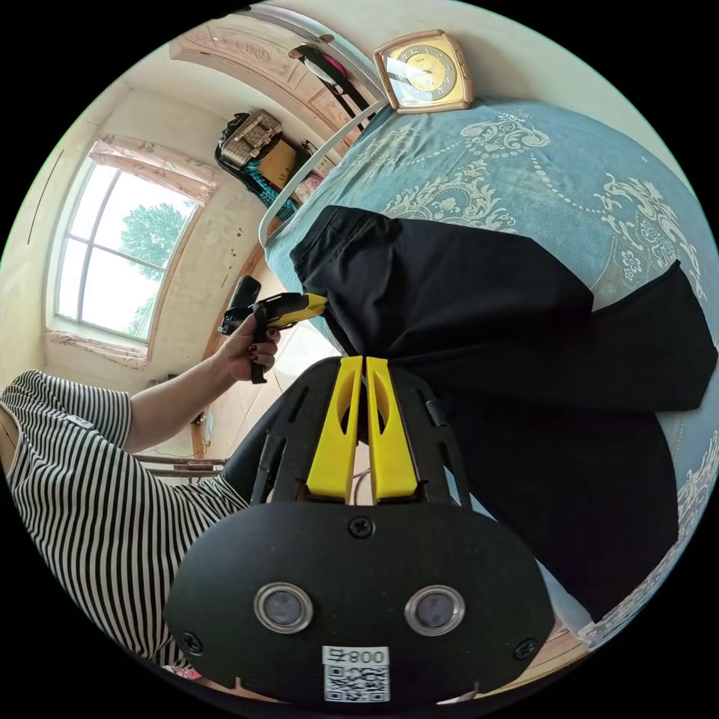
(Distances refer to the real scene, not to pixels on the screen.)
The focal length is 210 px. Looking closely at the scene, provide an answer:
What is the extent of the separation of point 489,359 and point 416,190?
1.230ft

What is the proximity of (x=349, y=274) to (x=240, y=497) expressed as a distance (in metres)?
0.415

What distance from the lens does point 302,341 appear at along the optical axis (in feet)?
4.391

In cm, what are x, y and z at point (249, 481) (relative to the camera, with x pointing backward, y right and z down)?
(-28.3, -18.5, 18.8)

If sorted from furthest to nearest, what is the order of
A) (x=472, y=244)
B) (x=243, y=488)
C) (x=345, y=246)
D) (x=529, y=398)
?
1. (x=345, y=246)
2. (x=243, y=488)
3. (x=472, y=244)
4. (x=529, y=398)

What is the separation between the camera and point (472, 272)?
0.230 meters

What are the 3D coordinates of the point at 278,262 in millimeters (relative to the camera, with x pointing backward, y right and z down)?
(-602, -275, -334)

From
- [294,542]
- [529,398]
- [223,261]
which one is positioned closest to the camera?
[294,542]

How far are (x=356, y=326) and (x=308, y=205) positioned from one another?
0.596m

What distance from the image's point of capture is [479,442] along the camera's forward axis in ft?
0.643

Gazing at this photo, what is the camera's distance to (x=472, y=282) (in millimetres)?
230

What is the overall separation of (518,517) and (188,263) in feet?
10.473

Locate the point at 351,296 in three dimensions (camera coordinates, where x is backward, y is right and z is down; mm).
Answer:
(-333, -19, -114)

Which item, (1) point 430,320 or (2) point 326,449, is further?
(1) point 430,320

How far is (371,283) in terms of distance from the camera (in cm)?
31.6

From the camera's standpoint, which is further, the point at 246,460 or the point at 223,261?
the point at 223,261

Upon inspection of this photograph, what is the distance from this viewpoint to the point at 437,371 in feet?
0.764

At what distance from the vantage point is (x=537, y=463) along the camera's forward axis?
156 mm

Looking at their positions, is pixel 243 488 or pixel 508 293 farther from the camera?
pixel 243 488

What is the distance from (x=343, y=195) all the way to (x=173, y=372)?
3.769 meters

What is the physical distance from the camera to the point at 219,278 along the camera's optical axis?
2.252m

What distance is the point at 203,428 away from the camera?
255.1 centimetres

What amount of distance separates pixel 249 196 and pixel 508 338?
2.854 metres
